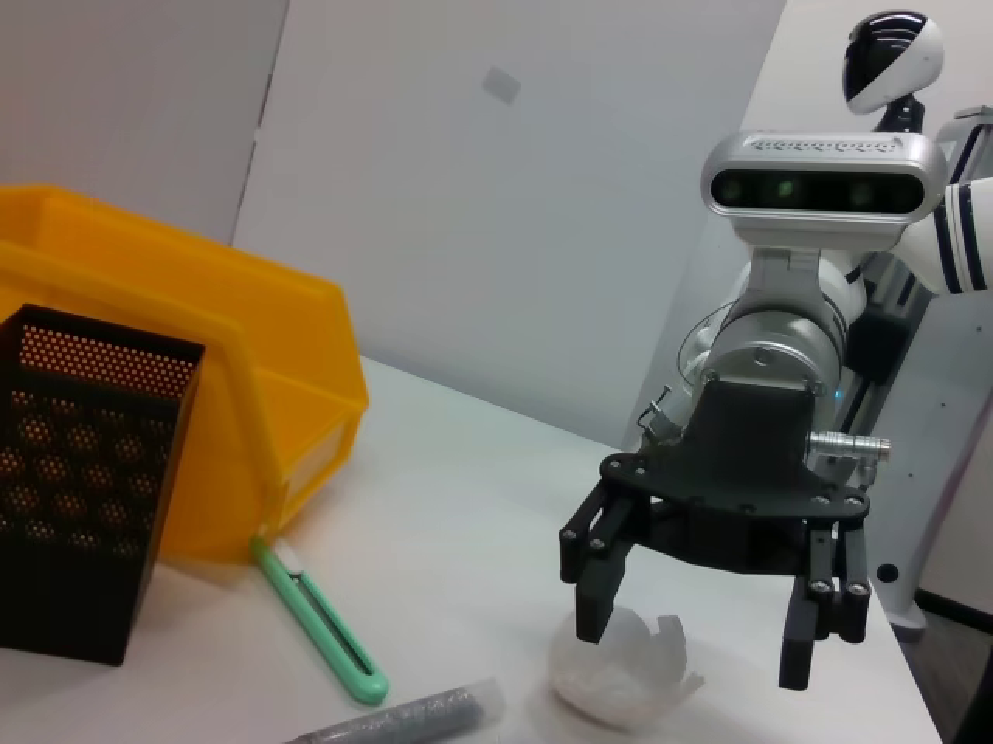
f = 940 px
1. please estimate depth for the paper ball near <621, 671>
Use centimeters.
42.5 centimeters
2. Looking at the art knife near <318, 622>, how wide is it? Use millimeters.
16 millimeters
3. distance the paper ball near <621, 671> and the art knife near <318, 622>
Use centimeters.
13.6 centimeters
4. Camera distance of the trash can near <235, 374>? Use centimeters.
40.4 centimeters
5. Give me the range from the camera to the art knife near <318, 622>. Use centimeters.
41.1 centimeters
